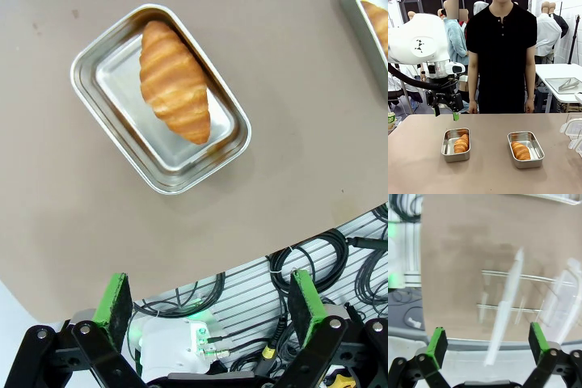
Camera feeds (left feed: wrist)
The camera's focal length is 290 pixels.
What depth does the camera see the point at (x=188, y=12) at, in centimetres? A rough figure will do.
=> Roughly 29 cm
The point at (x=98, y=208) closer than 92 cm to the lens? Return a boolean.
=> True
Of the point at (x=83, y=165) and the point at (x=287, y=19), which sits deeper in the scene?
=> The point at (x=83, y=165)
Say how far the point at (x=98, y=208) is from the point at (x=339, y=243). Use centimetres. A rough figure will do.
=> Roughly 47 cm
How far is the point at (x=15, y=73) from the point at (x=287, y=19), in centimetres? A rough figure will do.
=> Roughly 35 cm
Can you tell me whether the point at (x=339, y=243) or the point at (x=15, y=73) is closer to the camera?
=> The point at (x=15, y=73)
Depth reading at the point at (x=151, y=368), in centimetres? A rough figure will do.
=> Roughly 54 cm
